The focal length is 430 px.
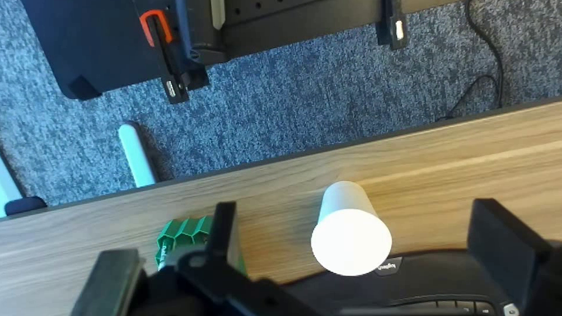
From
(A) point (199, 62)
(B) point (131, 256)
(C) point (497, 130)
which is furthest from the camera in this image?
(C) point (497, 130)

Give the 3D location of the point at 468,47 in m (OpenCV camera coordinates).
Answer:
(0.538, -0.319, 1.252)

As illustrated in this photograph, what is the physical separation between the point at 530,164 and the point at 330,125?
0.837 metres

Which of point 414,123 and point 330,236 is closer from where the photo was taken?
point 330,236

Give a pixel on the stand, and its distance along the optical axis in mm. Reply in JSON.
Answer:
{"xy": [185, 230], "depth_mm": 586}

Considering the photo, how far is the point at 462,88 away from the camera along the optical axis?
1301mm

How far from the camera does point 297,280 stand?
639 mm

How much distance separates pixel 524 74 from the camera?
1.278m

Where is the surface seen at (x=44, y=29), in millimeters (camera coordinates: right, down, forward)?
(-285, -155, 520)

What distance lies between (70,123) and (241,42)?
42.31 inches

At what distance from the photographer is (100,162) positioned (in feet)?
4.661

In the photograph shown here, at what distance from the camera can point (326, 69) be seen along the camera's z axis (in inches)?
50.47

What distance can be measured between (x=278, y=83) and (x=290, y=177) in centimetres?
76.1

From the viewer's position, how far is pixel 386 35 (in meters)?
0.516

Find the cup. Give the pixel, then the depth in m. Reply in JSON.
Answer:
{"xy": [350, 239], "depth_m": 0.484}

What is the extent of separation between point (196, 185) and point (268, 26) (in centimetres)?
23.9

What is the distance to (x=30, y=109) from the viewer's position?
53.87 inches

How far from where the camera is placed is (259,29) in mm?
497

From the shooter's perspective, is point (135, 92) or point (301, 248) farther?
point (135, 92)
